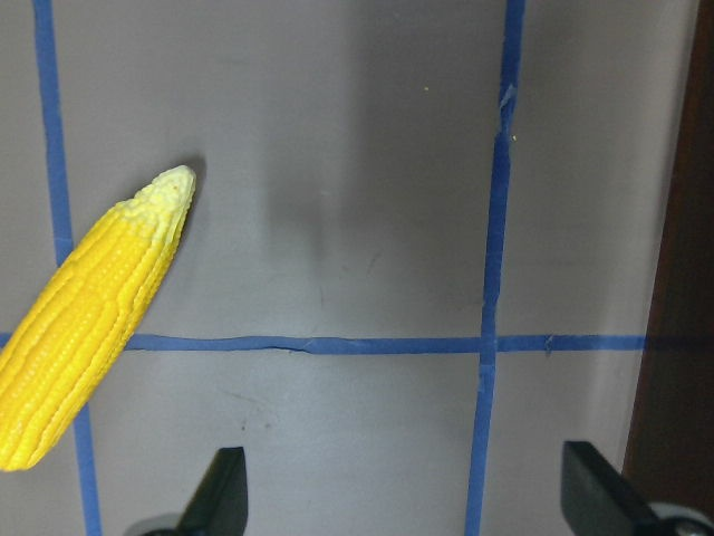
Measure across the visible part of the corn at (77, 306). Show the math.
Physical span ≈ 4.8 cm
Opposite edges: (47, 286), (127, 341)
Apparent span = sqrt((127 - 47)^2 + (341 - 286)^2) = 97 px
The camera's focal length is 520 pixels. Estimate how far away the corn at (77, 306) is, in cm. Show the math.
Distance from the camera = focal length * physical span / apparent span = 520 * 4.8 / 97 = 25.7 cm
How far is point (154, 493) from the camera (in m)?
0.327
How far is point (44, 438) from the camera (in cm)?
26.7
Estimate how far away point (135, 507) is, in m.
0.329
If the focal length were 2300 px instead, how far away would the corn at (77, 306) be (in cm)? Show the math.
Distance from the camera = focal length * physical span / apparent span = 2300 * 4.8 / 97 = 113.8 cm
